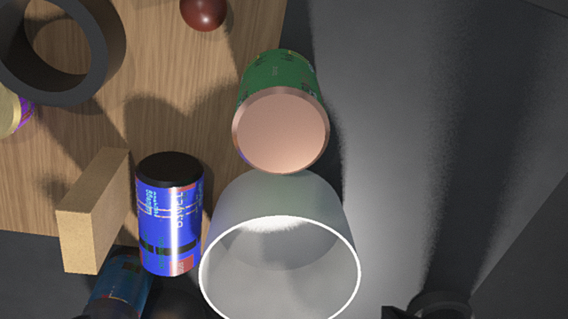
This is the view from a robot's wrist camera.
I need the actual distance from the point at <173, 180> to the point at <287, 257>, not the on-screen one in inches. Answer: 7.4
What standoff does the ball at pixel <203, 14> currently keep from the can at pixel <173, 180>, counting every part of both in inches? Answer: 5.2
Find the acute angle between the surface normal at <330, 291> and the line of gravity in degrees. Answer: 89
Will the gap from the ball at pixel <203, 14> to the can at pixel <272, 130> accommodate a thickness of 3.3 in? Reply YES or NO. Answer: NO
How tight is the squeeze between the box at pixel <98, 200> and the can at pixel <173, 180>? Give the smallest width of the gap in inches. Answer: 0.6
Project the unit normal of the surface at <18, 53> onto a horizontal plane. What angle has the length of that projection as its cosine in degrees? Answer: 0
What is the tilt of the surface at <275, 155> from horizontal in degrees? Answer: 0
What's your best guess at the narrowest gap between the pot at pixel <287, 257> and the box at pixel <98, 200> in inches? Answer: 3.5
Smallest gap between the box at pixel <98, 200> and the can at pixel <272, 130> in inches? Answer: 5.3
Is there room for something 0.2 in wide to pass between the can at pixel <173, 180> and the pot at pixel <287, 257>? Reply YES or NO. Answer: YES
